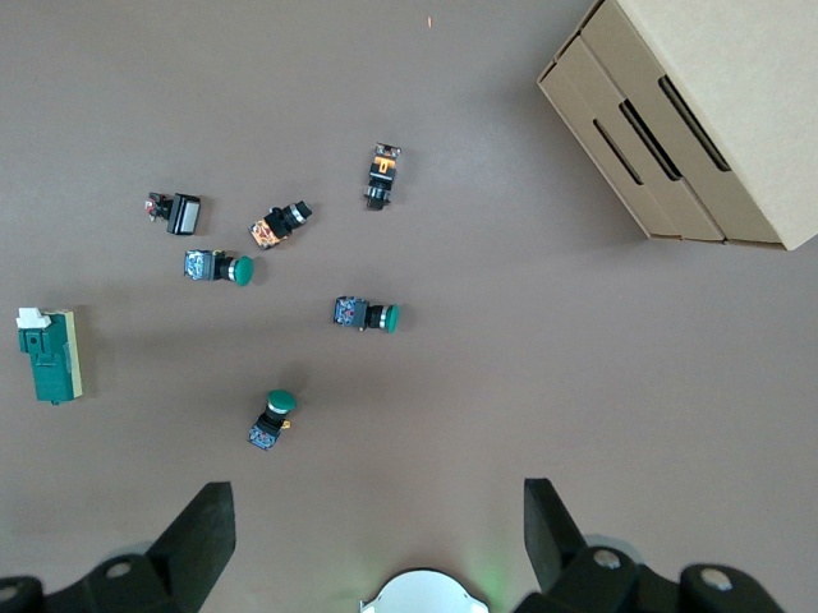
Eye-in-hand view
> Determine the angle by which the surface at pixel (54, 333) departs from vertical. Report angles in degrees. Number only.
11
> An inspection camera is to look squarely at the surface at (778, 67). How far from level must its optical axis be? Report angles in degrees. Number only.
87
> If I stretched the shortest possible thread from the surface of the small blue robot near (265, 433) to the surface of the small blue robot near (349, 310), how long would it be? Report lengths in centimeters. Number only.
12
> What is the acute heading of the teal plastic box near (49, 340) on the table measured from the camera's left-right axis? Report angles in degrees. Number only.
89
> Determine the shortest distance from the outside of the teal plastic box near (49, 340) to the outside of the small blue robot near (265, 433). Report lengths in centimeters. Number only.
24
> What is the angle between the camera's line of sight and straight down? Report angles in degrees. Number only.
10
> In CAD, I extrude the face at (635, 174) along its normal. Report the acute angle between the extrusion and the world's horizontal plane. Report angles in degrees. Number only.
1
